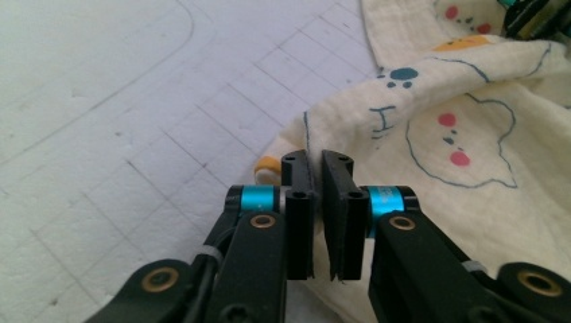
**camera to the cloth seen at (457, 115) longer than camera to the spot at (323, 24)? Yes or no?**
no

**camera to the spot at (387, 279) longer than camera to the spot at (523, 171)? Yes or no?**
no

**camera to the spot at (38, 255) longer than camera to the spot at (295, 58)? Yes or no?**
no

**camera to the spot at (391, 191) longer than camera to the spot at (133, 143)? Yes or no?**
no

